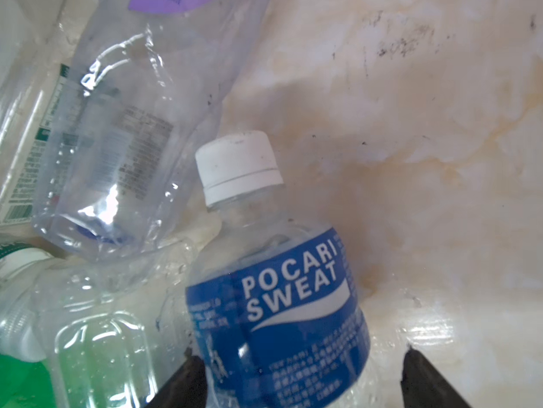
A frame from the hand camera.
Lining my fingers up with the bottle at x=270, y=291 takes a sideways move of 1.2 centimeters to the left.
The bottle at x=270, y=291 appears at a camera distance of 9.4 centimeters.
